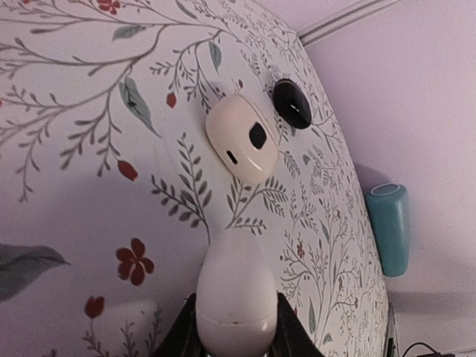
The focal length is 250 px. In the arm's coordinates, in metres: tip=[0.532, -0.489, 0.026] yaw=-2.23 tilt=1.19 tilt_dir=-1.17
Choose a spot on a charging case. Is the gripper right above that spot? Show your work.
Charging case: at (242, 137)
Going straight down, the gripper lands at: (202, 302)
Gap right in the picture ≈ 0.002 m
Gap up in the picture ≈ 0.080 m
Picture right, in the arm's axes = (cos(yaw), sin(yaw)) = (cos(-2.23), sin(-2.23)) = (-0.612, -0.790)
Picture up, in the arm's axes = (-sin(yaw), cos(yaw)) = (0.790, -0.612)
Move = gap right × picture right + gap up × picture up = 0.002 × (-0.612, -0.790) + 0.080 × (0.790, -0.612) = (0.062, -0.051) m
New position = tip + move = (0.532, -0.489) + (0.062, -0.051) = (0.594, -0.540) m
Length of the move = √(0.062² + (-0.051)²) = 0.080 m
Lined up (within 0.02 m)? 0.080 ≥ 0.02, so no
